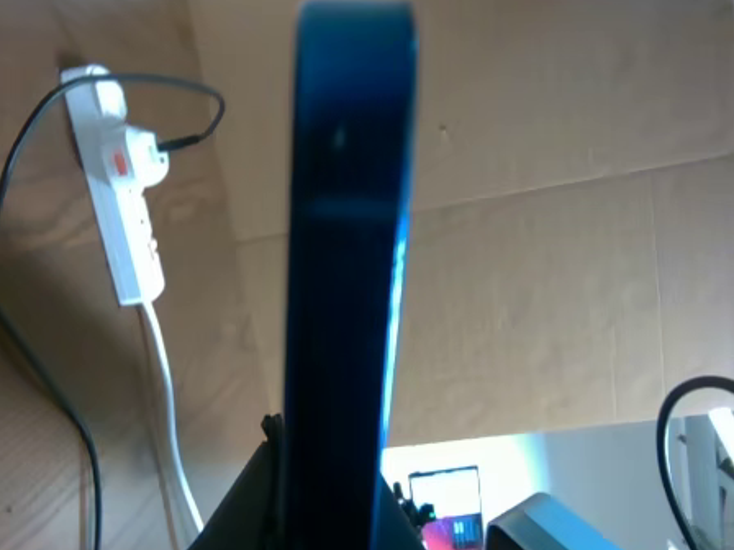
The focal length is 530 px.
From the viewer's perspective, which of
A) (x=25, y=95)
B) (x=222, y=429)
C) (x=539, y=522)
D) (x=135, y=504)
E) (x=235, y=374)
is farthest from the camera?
(x=235, y=374)

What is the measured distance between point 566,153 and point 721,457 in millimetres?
3542

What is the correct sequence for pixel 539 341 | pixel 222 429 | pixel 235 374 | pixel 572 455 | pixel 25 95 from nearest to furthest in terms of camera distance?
1. pixel 25 95
2. pixel 222 429
3. pixel 235 374
4. pixel 539 341
5. pixel 572 455

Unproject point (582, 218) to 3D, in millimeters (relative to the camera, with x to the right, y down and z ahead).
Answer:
(336, -88, 870)

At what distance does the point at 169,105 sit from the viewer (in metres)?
0.675

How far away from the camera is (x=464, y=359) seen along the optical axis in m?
0.921

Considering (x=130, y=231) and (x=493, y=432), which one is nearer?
(x=130, y=231)

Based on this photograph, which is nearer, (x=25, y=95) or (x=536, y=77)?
(x=25, y=95)

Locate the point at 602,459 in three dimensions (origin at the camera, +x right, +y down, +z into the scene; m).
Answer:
(1.466, 1.160, 3.454)

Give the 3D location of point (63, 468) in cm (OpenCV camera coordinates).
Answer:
(-21.0, 13.4, 34.5)

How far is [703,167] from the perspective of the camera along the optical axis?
849 millimetres

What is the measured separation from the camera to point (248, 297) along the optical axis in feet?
3.015

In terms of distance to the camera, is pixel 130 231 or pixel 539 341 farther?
pixel 539 341

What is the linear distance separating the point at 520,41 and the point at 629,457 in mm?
3338

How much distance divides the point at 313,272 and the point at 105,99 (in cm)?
45.4

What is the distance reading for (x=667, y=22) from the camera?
813 mm

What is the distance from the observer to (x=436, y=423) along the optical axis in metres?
0.949

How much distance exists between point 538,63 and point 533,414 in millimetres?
571

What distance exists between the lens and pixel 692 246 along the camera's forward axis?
2.859 feet

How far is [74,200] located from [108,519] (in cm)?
25.6

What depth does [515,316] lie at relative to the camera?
0.903 metres

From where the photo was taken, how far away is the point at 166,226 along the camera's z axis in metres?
0.597

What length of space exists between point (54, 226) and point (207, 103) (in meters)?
0.533
